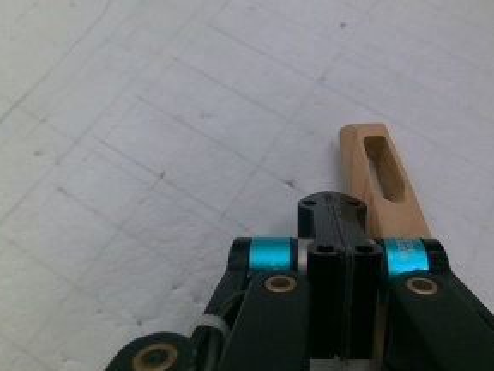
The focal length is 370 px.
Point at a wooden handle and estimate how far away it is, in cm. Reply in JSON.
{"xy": [388, 218], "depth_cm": 9.0}
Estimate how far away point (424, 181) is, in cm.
12.1
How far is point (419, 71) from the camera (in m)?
0.136
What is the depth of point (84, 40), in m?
0.132
